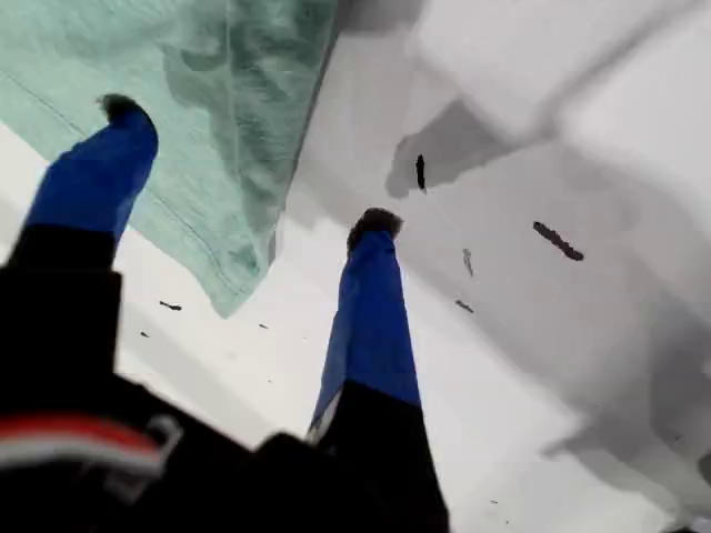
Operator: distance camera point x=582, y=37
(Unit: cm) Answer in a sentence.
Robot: The depth of point x=582, y=37 is 10.5 cm.
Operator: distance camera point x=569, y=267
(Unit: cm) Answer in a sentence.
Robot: The depth of point x=569, y=267 is 13.8 cm.
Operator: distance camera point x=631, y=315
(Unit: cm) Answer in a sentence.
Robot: The depth of point x=631, y=315 is 14.1 cm.
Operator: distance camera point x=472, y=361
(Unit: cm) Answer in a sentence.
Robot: The depth of point x=472, y=361 is 17.2 cm.
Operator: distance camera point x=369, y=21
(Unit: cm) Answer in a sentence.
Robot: The depth of point x=369, y=21 is 11.6 cm.
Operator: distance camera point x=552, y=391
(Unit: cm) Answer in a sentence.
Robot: The depth of point x=552, y=391 is 16.8 cm.
